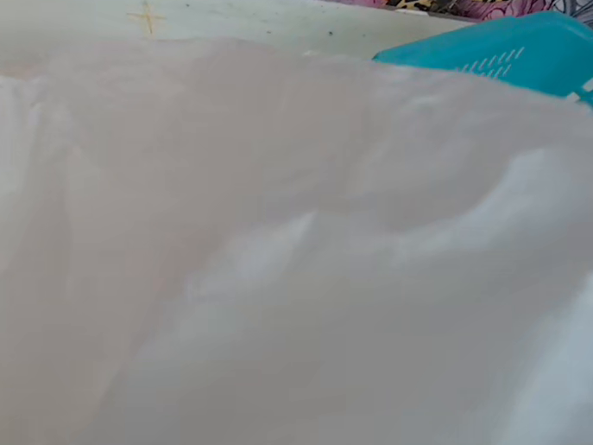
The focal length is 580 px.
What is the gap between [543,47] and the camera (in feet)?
1.642

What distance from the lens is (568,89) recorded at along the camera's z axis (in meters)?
0.517

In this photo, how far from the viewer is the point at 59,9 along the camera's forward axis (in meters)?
0.414

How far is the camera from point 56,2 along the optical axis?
0.415m
